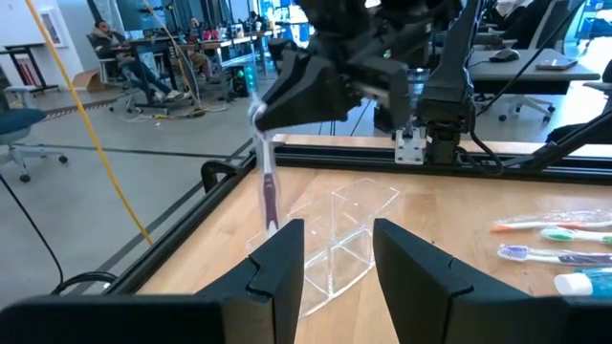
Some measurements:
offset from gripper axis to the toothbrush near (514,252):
23.0 cm right, then 15.2 cm down
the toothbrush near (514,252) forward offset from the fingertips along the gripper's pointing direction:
21.0 cm
